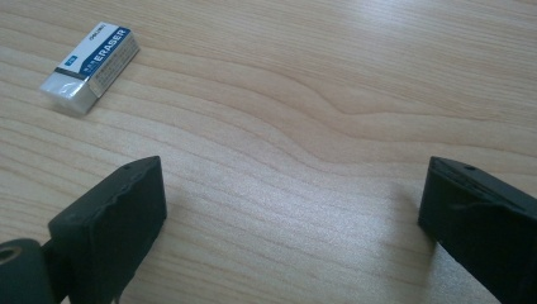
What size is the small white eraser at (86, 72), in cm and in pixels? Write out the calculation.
Real size: about 4.4 cm
Edges: (59, 104), (125, 28)
Size in the image = sqrt((125 - 59)^2 + (104 - 28)^2) = 101 px
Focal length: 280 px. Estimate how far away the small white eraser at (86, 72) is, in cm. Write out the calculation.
Distance from the camera = focal length * real size / size in the image = 280 * 4.4 / 101 = 12.2 cm
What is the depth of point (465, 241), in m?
0.070
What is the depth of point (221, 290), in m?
0.087
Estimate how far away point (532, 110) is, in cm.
11.8
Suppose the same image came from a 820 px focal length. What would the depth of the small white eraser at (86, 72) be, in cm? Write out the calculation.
Distance from the camera = focal length * real size / size in the image = 820 * 4.4 / 101 = 35.7 cm
